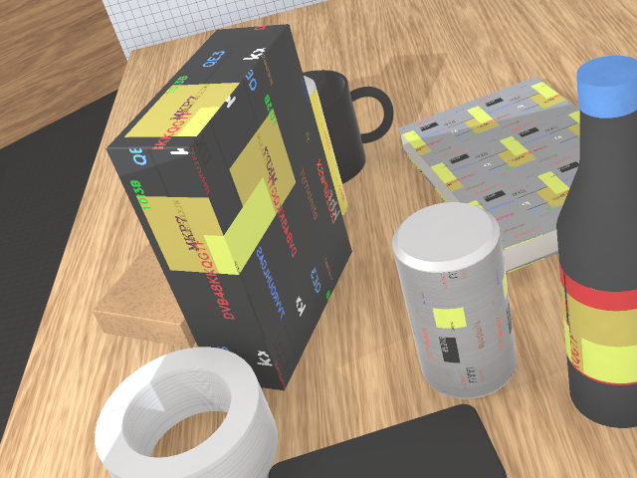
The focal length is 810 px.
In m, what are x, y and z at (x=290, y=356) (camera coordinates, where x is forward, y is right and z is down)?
(0.601, -0.021, 0.086)

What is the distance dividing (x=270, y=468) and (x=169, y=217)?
180mm

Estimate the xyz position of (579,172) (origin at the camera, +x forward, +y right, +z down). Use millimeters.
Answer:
(425, 136, -34)

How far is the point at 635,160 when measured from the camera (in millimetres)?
405

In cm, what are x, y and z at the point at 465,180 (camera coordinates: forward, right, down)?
(70.3, 12.6, -5.0)

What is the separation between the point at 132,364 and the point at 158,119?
0.779 ft

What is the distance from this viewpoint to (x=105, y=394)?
638 mm

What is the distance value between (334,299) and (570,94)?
0.345m

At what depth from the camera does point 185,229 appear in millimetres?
516

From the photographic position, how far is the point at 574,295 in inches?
17.99

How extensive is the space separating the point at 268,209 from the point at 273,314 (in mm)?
74

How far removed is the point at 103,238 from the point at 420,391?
15.60 inches

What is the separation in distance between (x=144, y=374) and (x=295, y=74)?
240mm

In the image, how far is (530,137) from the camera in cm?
73.0

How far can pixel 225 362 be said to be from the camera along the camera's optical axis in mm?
563

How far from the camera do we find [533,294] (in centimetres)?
61.2

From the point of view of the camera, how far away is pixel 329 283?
662mm

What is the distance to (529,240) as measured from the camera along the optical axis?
62.7 cm
